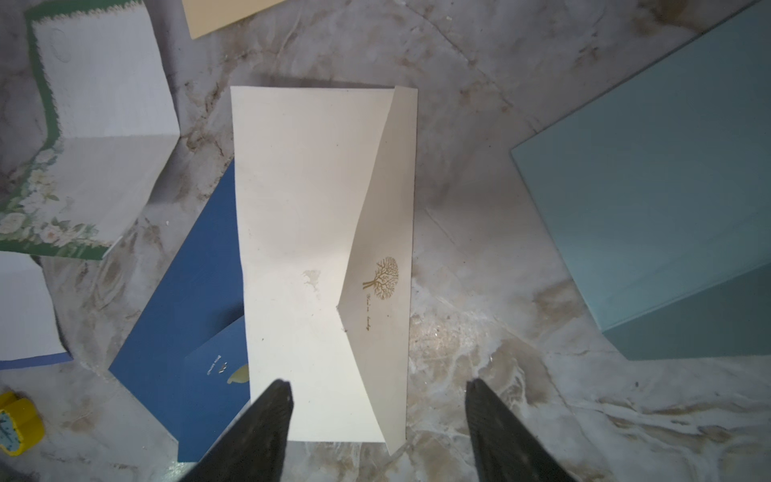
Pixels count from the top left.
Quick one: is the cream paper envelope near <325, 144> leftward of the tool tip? Yes.
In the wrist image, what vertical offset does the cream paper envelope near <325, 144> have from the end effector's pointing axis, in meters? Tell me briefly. Approximately 0.062 meters up.
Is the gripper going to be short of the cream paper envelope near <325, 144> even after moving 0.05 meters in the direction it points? Yes.
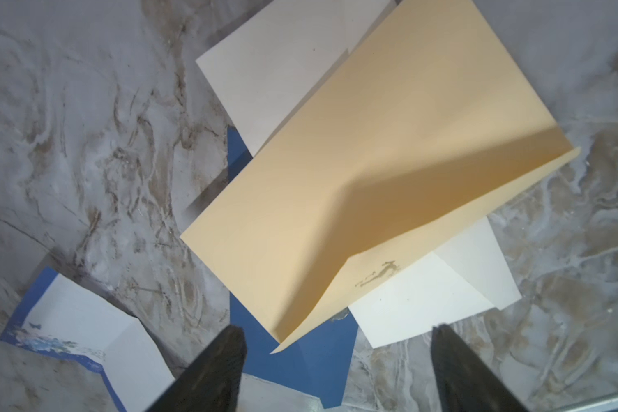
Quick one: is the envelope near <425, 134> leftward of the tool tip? No.
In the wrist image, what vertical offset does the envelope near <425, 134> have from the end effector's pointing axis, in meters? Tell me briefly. Approximately 0.043 meters up.
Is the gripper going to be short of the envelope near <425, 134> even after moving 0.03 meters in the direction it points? Yes.
